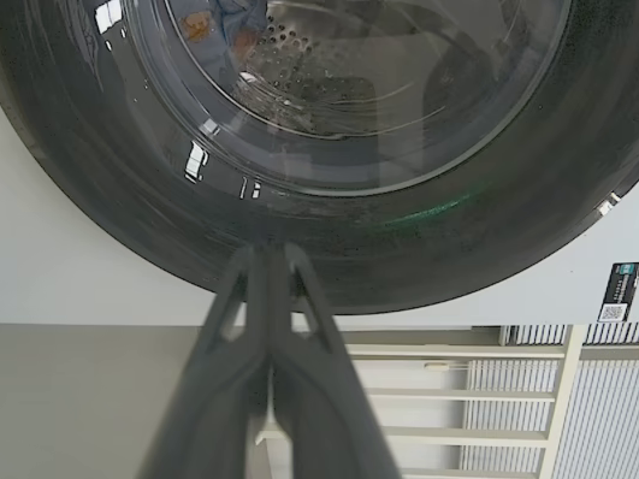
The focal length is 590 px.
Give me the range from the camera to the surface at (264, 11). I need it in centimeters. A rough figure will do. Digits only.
39
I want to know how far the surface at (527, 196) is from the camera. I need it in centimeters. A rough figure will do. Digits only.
41
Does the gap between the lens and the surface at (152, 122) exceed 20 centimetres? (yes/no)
yes
